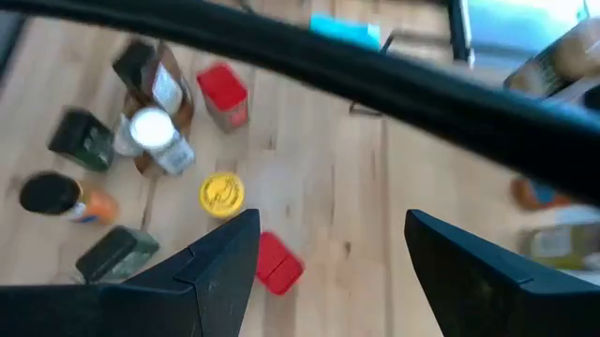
| the spot at column 30, row 43 distance to camera | 0.466 m |
| the spot at column 188, row 183 distance to camera | 0.436 m |
| the spot at column 311, row 206 distance to camera | 0.450 m |
| the spot at column 40, row 104 distance to camera | 0.440 m |
| the spot at column 159, row 81 distance to camera | 0.366 m |
| the spot at column 439, row 238 distance to camera | 0.083 m |
